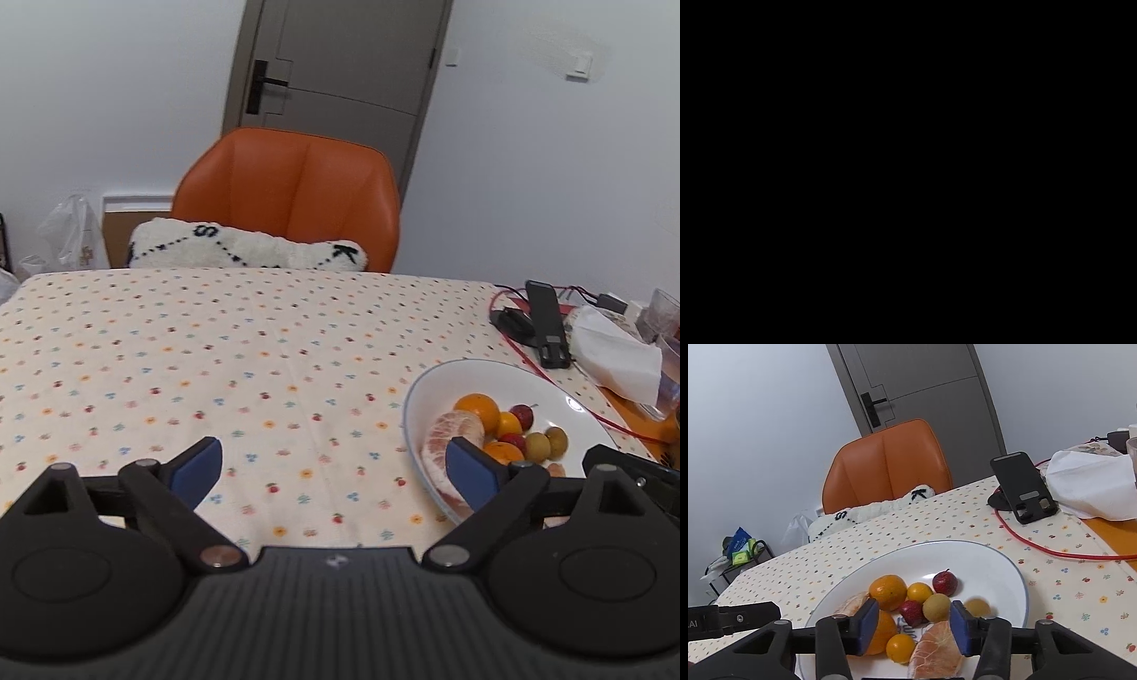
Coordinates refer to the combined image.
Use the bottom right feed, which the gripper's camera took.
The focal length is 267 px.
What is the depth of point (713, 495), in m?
1.614
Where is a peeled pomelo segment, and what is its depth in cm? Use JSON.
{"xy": [938, 649], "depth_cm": 18.6}
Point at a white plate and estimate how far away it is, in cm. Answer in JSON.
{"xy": [1008, 570], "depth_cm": 21.6}
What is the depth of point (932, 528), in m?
0.415
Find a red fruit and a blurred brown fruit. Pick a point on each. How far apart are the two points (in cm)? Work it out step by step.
Red fruit: at (911, 612), depth ≈ 23.3 cm
Blurred brown fruit: at (977, 607), depth ≈ 20.9 cm
Offset in the image plane ≈ 5.5 cm
Depth offset = 23.3 − 20.9 = 2.4 cm
Distance = √(offset in the image plane² + depth offset²) = √(5.5² + 2.4²) = 6.0 cm
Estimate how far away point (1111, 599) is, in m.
0.178
